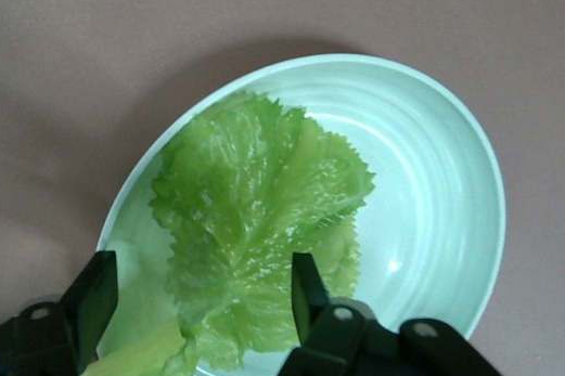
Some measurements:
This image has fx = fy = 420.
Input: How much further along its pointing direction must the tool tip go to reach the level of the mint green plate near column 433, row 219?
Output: 50 millimeters.
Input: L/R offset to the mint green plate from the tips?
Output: 114 millimeters to the right.
